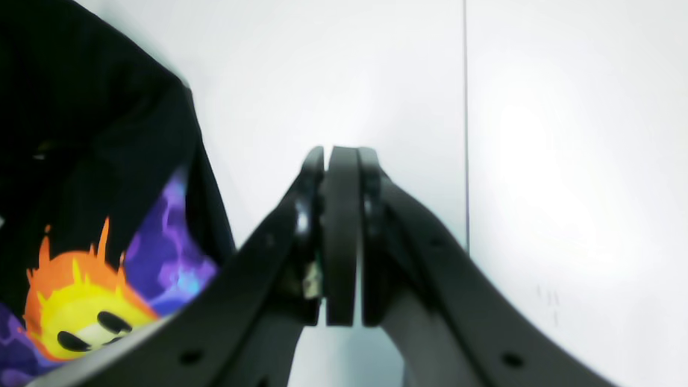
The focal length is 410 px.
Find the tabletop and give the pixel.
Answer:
(466, 95)

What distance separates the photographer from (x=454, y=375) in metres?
0.062

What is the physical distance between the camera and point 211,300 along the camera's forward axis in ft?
0.227

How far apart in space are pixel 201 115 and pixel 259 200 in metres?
0.077

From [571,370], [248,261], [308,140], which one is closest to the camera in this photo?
[571,370]

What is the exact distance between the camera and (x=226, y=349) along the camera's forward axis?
0.195 feet

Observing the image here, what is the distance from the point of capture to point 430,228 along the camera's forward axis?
87mm

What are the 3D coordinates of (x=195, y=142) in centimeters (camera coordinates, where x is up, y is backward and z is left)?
(3.3, -26.9, 9.7)

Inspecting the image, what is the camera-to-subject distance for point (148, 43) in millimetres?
307

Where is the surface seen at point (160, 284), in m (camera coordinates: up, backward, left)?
(-0.056, -0.247, 0.112)

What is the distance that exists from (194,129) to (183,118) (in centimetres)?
1.1

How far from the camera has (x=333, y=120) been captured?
0.230 metres

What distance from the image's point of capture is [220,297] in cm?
7.0

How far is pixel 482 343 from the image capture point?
0.059 meters

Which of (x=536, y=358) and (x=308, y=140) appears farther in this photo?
(x=308, y=140)

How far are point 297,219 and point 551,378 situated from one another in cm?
5.7
